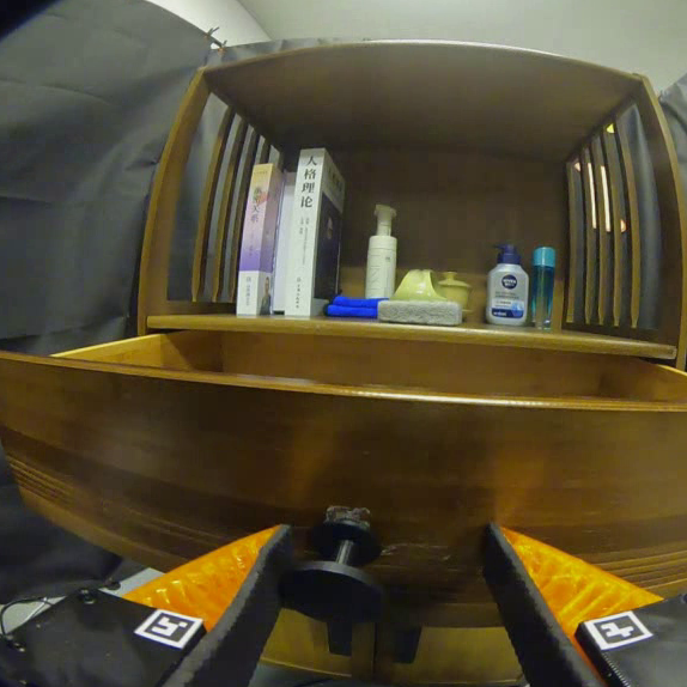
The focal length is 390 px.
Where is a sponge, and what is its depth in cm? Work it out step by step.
Position in the image: (397, 311)
Opposite edges: (377, 312), (460, 312)
Size in the image = 460 − 377 = 83 px
True size ≈ 7.5 cm
Distance from the camera = focal length × true size / size in the image = 390 × 7.5 / 83 = 35.2 cm
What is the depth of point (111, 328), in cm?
73.5
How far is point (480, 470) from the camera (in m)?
0.137
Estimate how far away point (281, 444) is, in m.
0.139
